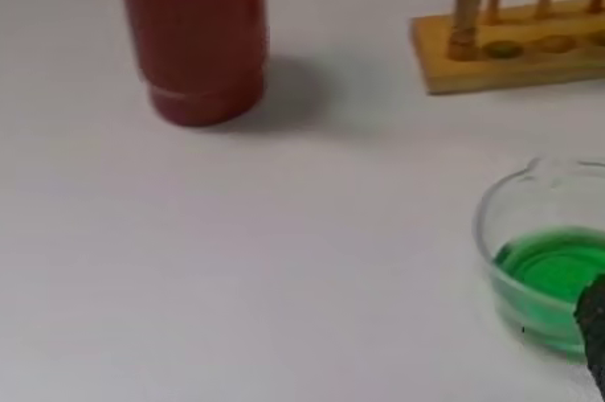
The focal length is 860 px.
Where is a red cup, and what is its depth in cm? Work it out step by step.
Location: (193, 17)
Edge pixels: (128, 22), (265, 20)
Apparent size = √((265 - 128)² + (22 - 20)²) = 137 px
Real size ≈ 7.3 cm
Depth = focal length × real size / apparent size = 860 × 7.3 / 137 = 45.8 cm
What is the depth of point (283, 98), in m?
0.500
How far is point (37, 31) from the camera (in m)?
0.588
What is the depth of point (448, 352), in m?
0.364
